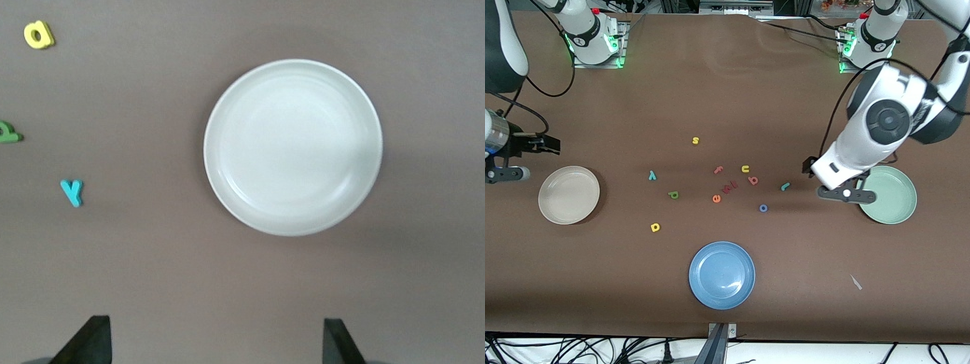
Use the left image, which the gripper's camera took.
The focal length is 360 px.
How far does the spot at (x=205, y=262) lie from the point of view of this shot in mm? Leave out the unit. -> 468
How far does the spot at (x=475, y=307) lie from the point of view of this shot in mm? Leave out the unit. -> 477
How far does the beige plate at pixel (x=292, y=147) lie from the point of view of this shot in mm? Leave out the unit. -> 420
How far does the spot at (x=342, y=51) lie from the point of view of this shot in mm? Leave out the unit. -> 394
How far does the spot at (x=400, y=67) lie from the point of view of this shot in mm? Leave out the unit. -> 398
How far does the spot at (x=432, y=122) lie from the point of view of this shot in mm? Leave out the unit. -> 413
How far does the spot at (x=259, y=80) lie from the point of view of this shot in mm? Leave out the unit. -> 391
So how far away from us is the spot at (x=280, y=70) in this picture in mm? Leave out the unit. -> 387
